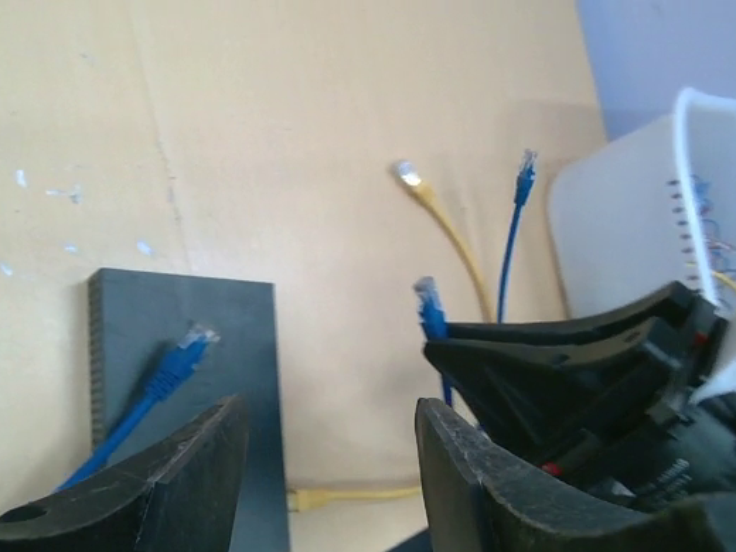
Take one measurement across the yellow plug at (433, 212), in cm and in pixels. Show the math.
Real size ≈ 15.2 cm
Edges: (401, 161), (492, 308)
Size in pixels = sqrt((492 - 401)^2 + (308 - 161)^2) = 173 px
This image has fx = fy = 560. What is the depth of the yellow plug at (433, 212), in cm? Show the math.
Depth = focal length * real size / size in pixels = 560 * 15.2 / 173 = 49.2 cm
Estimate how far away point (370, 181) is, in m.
0.426
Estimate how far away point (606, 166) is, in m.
0.519
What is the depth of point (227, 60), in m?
0.358
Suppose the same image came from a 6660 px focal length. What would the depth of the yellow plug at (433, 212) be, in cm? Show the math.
Depth = focal length * real size / size in pixels = 6660 * 15.2 / 173 = 585.2 cm
